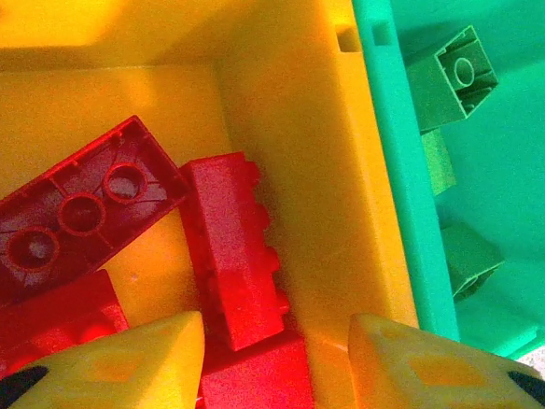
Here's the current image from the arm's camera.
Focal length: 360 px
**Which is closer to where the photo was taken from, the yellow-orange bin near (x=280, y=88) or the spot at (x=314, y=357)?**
the yellow-orange bin near (x=280, y=88)

